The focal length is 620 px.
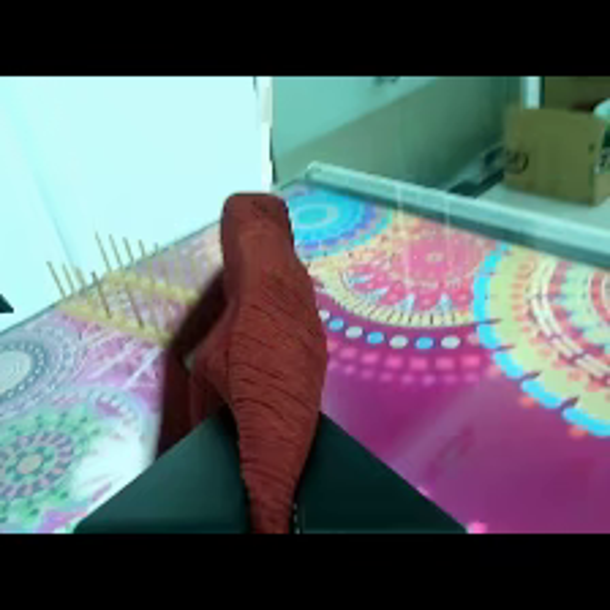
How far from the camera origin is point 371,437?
71.4 centimetres
